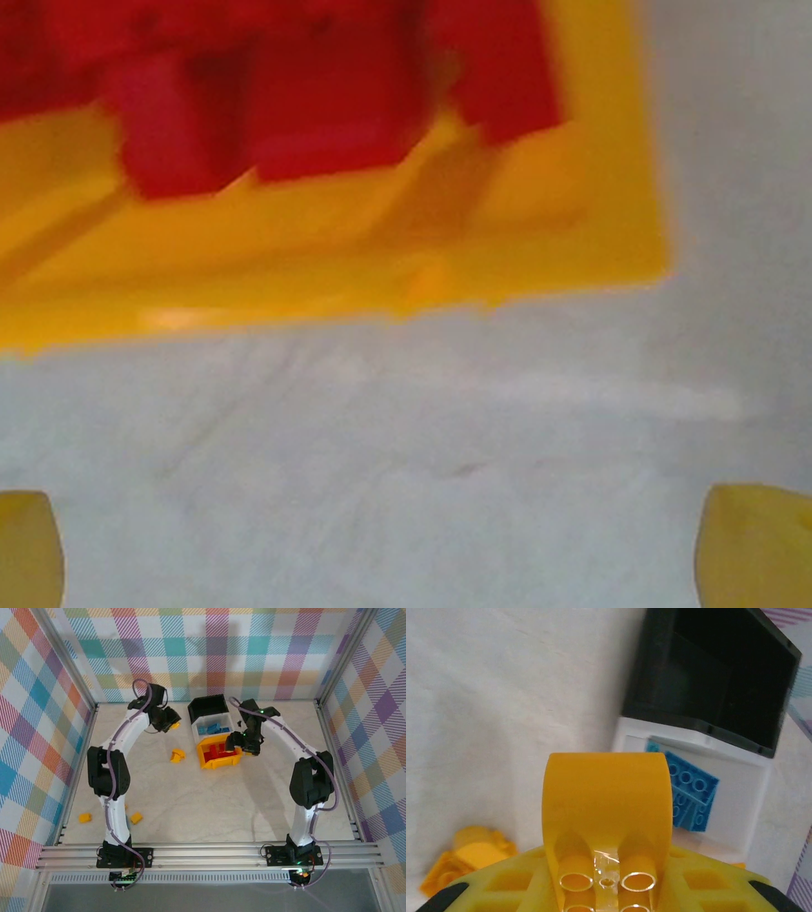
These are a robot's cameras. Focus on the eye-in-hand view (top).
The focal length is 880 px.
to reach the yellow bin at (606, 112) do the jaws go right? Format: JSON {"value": true}
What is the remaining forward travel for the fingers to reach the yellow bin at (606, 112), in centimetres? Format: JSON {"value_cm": 4}
